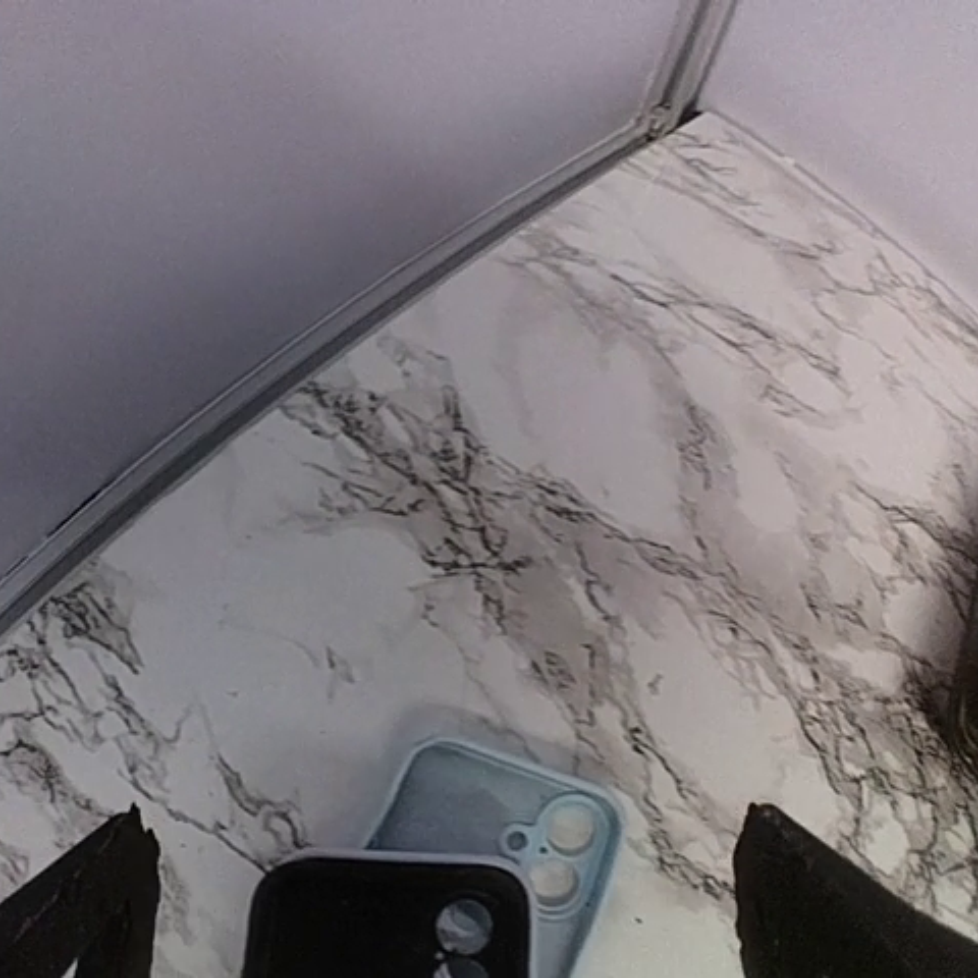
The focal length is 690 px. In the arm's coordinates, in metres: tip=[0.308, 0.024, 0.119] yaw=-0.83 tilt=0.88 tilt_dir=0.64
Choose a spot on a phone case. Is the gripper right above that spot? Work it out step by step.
Phone case: pixel (469, 799)
Going straight down, the gripper lands at: (403, 833)
Gap right in the picture ~ 0.021 m
Gap up in the picture ~ 0.011 m
Picture right, in the arm's axes = (cos(yaw), sin(yaw)) = (cos(-0.83), sin(-0.83)) = (0.675, -0.738)
Picture up, in the arm's axes = (-sin(yaw), cos(yaw)) = (0.738, 0.675)
Move = gap right * picture right + gap up * picture up = 0.021 * (0.675, -0.738) + 0.011 * (0.738, 0.675) = (0.022, -0.008) m
Goal = tip + move = (0.308, 0.024) + (0.022, -0.008) = (0.330, 0.016) m
Length of the move = sqrt(0.022**2 + (-0.008)**2) = 0.023 m
Lined up (within 0.02 m)? 0.023 >= 0.02, so no
